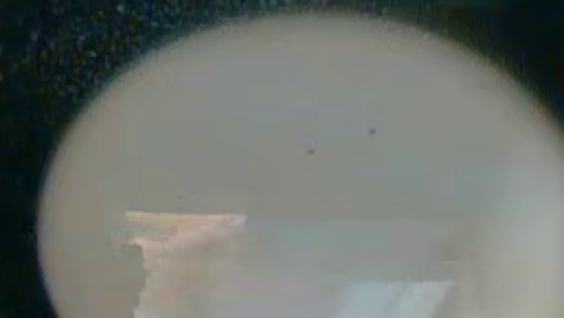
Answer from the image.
Could you check if the spot at (x=286, y=187) is closer to the camera than 10 cm?
Answer:
Yes
Please estimate how far the spot at (x=470, y=207) lies from the spot at (x=286, y=187).
Answer:
Approx. 2 cm
Distance, the spot at (x=150, y=194) to the spot at (x=472, y=286)?
Answer:
Approx. 3 cm
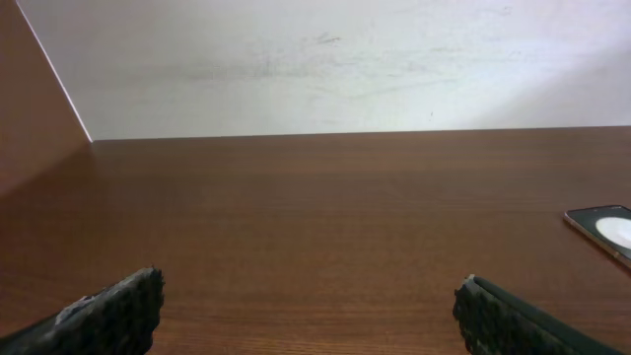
Could you check if the spot at (x=152, y=79) is closer to the camera than 28 cm?
Answer:
No
Please estimate how far the spot at (x=80, y=56) lies from the spot at (x=31, y=296).
Answer:
Approx. 47 cm
Distance, the spot at (x=469, y=270) to the spot at (x=152, y=79)?
Answer:
Approx. 61 cm
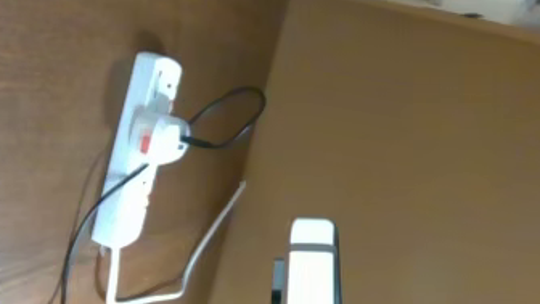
Could you check if the spot at (x=346, y=42) is closer to the camera than 200 cm?
Answer:
Yes
Please estimate how far the spot at (x=346, y=42) lies from the spot at (x=249, y=5).
Answer:
Approx. 20 cm
Distance, the spot at (x=280, y=8) to the spot at (x=489, y=118)?
Answer:
Approx. 39 cm
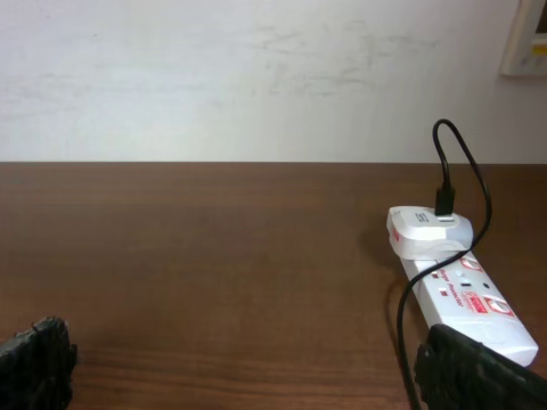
Could you check if the spot at (x=158, y=359) is closer to the camera than 20 cm?
Answer:
No
Please estimate how far the spot at (x=62, y=50) lies from the spot at (x=158, y=359).
Answer:
Approx. 50 cm
Distance, the spot at (x=283, y=104) to the spot at (x=372, y=29)?
Answer:
Approx. 16 cm
